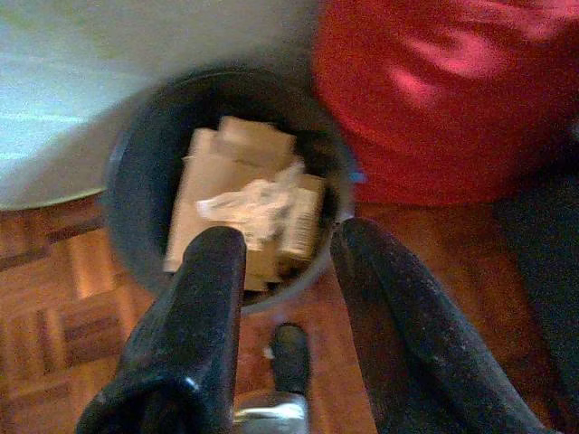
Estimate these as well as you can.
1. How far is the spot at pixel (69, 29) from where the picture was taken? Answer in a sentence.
The z-distance from the camera to the spot at pixel (69, 29) is 349mm.
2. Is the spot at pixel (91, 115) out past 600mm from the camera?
nope
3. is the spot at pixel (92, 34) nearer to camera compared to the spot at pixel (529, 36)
nope
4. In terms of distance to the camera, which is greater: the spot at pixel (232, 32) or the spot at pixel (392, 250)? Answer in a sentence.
For the spot at pixel (232, 32) versus the spot at pixel (392, 250), the deeper object is the spot at pixel (232, 32).
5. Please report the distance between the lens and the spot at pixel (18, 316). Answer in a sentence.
The spot at pixel (18, 316) lies at roughly 666mm from the camera.
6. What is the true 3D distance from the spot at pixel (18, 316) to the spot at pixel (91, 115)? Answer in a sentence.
The 3D distance between the spot at pixel (18, 316) and the spot at pixel (91, 115) comes to 447mm.
